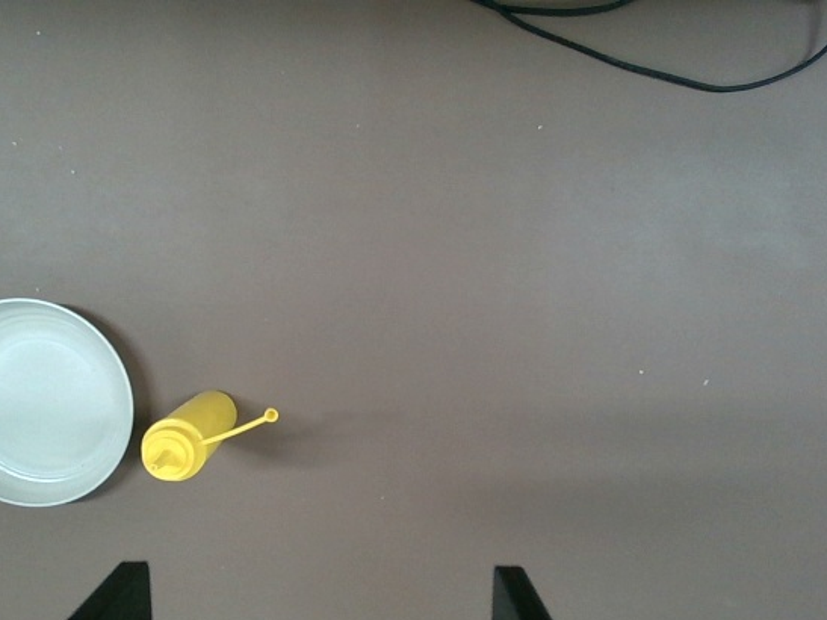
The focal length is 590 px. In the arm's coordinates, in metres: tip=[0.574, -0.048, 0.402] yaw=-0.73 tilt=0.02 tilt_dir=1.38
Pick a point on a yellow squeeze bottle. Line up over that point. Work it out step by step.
Yellow squeeze bottle: pixel (182, 439)
Going straight down, the gripper lands at: (353, 385)
Error right in the image ≈ -0.122 m
Error up in the image ≈ -0.019 m
Image right, in the arm's axes = (cos(yaw), sin(yaw)) = (cos(-0.73), sin(-0.73)) = (0.745, -0.667)
Image up, in the arm's axes = (-sin(yaw), cos(yaw)) = (0.667, 0.745)
Move = error right · image right + error up · image up = -0.122 · (0.745, -0.667) + (-0.019) · (0.667, 0.745) = (-0.104, 0.067) m
New position = tip + move = (0.574, -0.048) + (-0.104, 0.067) = (0.470, 0.019) m
Length of the move = √((-0.104)² + 0.067²) = 0.124 m
Lined up before moving (within 0.02 m)? 0.124 ≥ 0.02, so no
